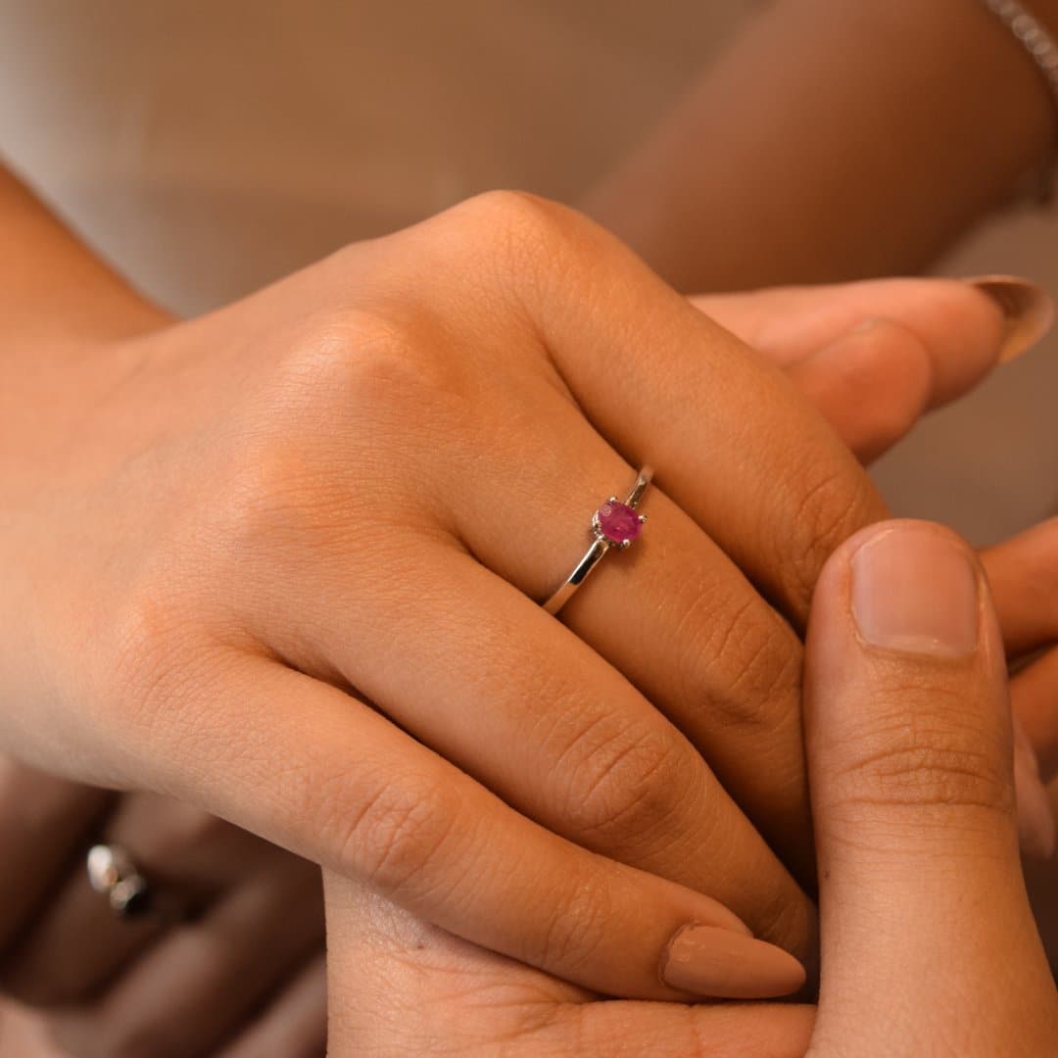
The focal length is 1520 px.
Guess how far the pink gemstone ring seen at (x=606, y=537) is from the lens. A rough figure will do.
About 15 centimetres from the camera.

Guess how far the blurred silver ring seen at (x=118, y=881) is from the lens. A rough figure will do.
About 18 centimetres from the camera.

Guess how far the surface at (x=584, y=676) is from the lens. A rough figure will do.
About 14 centimetres from the camera.

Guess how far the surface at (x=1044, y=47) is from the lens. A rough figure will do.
About 23 centimetres from the camera.

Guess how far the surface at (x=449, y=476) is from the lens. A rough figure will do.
About 14 centimetres from the camera.

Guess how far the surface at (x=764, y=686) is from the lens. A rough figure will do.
About 15 centimetres from the camera.

